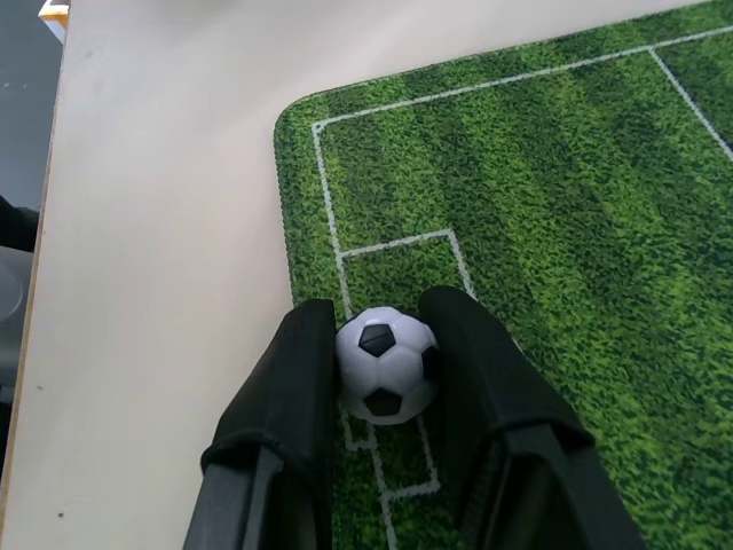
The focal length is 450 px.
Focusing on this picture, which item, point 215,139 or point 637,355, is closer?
point 637,355

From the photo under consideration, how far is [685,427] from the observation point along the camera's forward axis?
8.3 centimetres

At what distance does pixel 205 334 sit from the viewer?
0.352ft

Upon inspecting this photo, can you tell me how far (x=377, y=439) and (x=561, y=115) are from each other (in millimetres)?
96

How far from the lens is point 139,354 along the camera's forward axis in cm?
10.7

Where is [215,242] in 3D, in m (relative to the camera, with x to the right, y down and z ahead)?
(-0.037, -0.008, 0.117)

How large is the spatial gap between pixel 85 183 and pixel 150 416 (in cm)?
7.7

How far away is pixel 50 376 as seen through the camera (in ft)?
0.35

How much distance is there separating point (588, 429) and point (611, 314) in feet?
0.08

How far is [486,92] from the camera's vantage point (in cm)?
12.6

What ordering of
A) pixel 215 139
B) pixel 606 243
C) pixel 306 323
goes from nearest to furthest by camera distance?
pixel 306 323 < pixel 606 243 < pixel 215 139

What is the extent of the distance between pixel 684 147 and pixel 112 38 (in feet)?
0.62

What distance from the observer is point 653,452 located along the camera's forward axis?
0.08m

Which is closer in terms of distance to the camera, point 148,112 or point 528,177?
point 528,177

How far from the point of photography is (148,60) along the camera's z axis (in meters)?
0.16

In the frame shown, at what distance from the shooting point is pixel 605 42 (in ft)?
0.42

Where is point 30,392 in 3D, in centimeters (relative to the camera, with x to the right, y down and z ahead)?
(-7.8, 2.8, 10.6)

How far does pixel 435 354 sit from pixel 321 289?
36 millimetres

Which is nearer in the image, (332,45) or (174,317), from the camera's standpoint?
(174,317)

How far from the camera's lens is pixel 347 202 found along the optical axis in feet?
0.38

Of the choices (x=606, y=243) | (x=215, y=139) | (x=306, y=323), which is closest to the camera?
(x=306, y=323)

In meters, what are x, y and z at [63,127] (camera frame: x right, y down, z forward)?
(-0.098, -0.048, 0.147)

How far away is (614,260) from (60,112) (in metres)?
0.17
